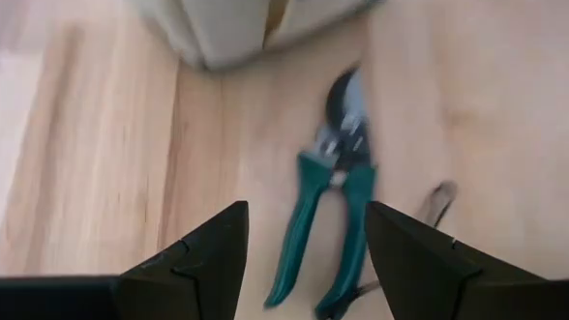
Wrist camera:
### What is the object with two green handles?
It is a pair of pruning shears.

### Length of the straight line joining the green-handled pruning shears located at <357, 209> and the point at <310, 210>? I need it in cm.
The straight-line distance between the green-handled pruning shears located at <357, 209> and the point at <310, 210> is 2.8 cm.

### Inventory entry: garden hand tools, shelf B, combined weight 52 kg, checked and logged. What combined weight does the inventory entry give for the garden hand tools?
The entry gives a combined weight of 52 kg.

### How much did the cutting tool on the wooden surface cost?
Can't tell from the photo.

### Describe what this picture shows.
A black two-fingered gripper is above a light wooden surface holding a pair of pruning shears, with a pale object at the top edge and a thin dark tool partly hidden by the gripper.

